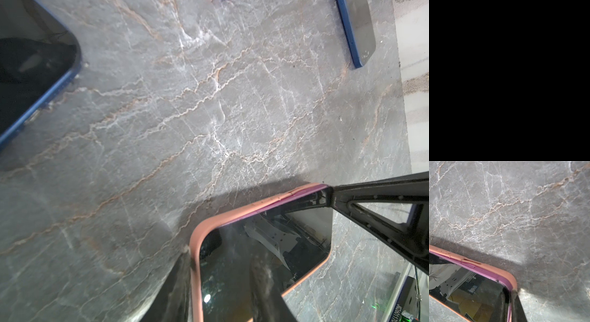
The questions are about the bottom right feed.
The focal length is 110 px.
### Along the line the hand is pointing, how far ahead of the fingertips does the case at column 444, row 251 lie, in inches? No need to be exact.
2 inches

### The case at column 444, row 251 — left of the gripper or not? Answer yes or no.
yes

